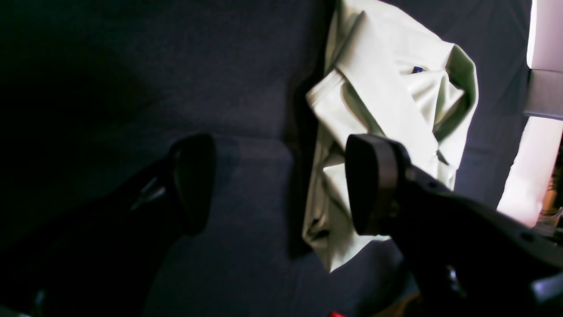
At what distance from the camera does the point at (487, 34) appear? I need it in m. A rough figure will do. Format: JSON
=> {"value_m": 0.35}
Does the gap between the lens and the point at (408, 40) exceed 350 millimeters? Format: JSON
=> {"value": false}
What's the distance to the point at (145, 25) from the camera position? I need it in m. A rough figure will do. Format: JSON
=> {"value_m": 0.13}
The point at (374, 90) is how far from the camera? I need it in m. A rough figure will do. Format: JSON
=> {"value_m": 0.19}
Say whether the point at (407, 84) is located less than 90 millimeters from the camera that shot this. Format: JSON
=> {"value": false}
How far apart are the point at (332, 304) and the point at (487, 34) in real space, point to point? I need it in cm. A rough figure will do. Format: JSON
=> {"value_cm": 44}
